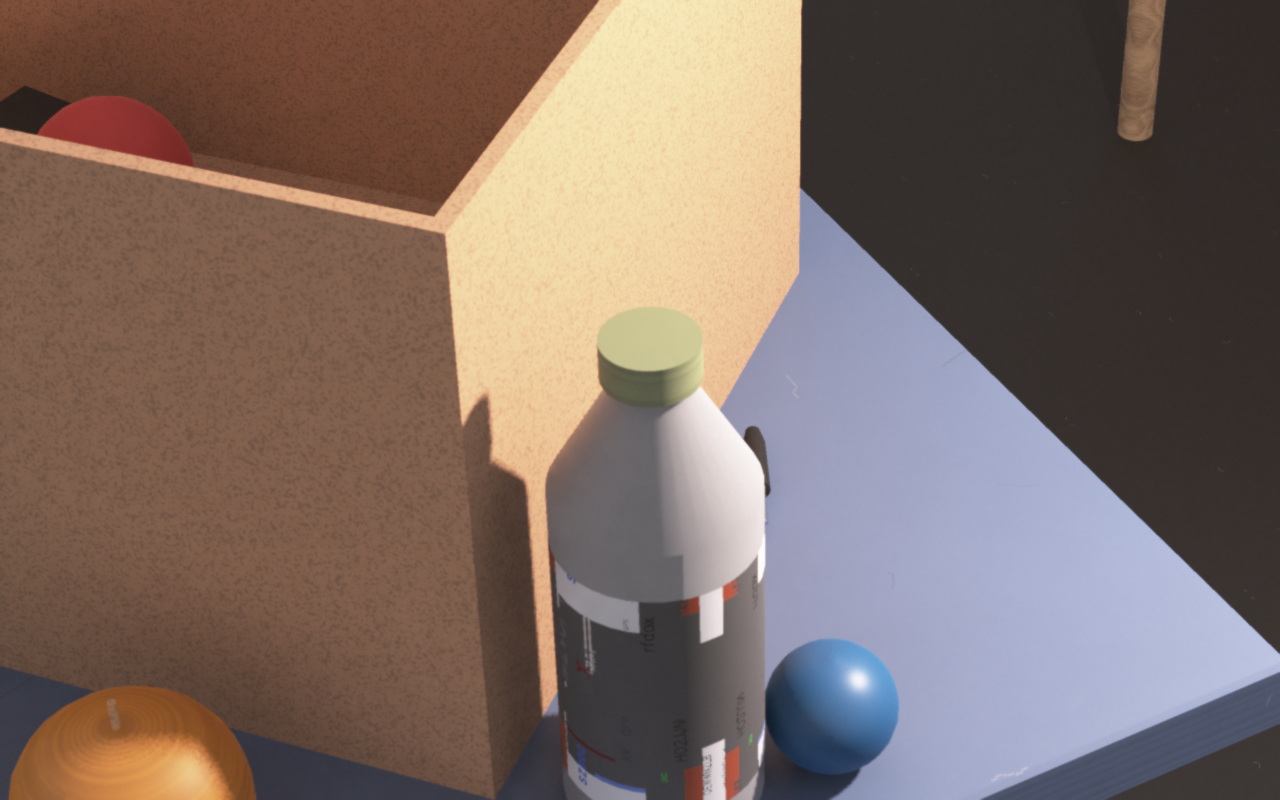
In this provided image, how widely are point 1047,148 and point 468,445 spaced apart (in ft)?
4.99

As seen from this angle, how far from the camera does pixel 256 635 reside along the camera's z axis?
35.17 inches

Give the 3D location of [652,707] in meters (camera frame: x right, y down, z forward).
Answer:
(0.004, 0.091, 0.840)

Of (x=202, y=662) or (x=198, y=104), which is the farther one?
(x=198, y=104)

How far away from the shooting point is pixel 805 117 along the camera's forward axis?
2.31 metres

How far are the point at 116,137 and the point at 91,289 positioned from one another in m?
0.27

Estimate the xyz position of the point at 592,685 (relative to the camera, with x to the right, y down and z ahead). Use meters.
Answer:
(-0.014, 0.085, 0.844)

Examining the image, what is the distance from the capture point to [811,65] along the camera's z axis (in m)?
2.38

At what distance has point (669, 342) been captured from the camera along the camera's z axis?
2.600 ft

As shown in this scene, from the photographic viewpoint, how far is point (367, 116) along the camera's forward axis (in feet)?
3.74

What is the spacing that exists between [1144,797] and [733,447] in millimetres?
971

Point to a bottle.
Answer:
[657, 579]

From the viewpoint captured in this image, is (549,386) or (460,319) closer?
(460,319)

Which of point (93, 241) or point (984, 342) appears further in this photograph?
point (984, 342)

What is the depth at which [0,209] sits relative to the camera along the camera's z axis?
819 millimetres

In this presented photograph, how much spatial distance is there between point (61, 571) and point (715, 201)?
25.9cm

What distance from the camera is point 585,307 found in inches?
34.73

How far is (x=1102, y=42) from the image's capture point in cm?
239.1
